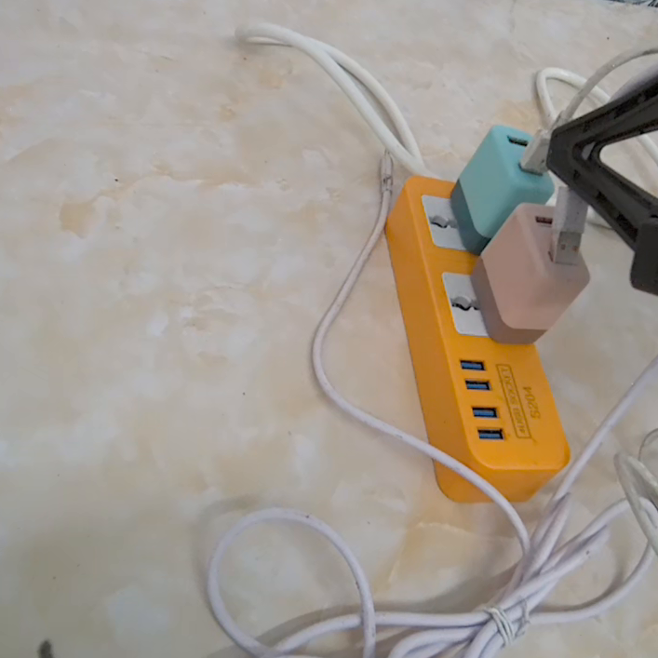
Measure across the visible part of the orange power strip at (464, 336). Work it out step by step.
True size ≈ 15.9 cm
Opposite edges: (413, 177), (517, 500)
Size in the image = √((517 - 413)² + (500 - 177)²) = 339 px
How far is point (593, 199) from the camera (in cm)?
23.0
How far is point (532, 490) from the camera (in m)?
0.265
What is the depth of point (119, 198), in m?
0.298
